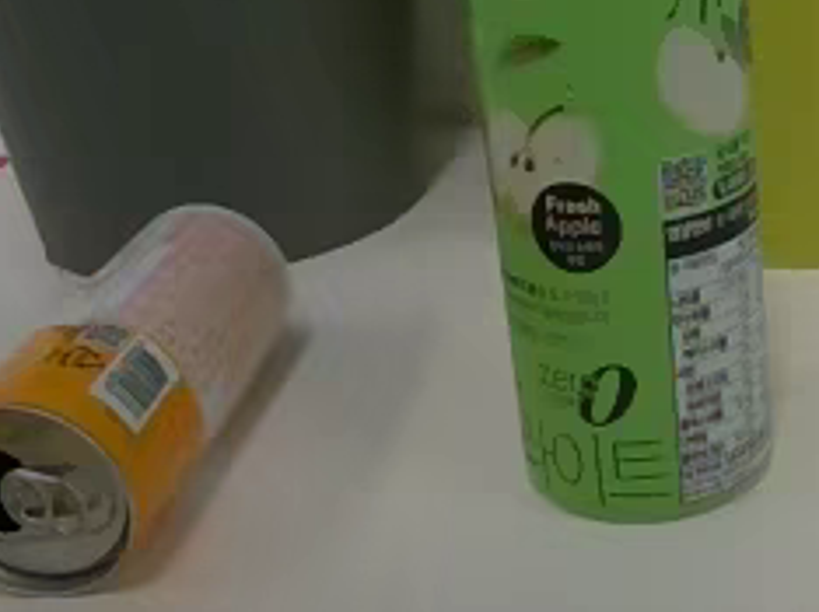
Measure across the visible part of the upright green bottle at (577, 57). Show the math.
Physical size ≈ 6.0 cm
Opposite edges: (474, 68), (746, 40)
Size in the image = √((746 − 474)² + (68 − 40)²) = 273 px
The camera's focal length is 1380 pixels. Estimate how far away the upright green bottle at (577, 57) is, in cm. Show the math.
Distance = focal length × physical size / size in the image = 1380 × 6.0 / 273 = 30.3 cm
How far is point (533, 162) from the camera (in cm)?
30.0
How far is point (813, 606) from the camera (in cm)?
30.2
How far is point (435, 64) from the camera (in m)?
0.640
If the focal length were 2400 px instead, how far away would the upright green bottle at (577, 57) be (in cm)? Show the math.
Distance = focal length × physical size / size in the image = 2400 × 6.0 / 273 = 52.7 cm
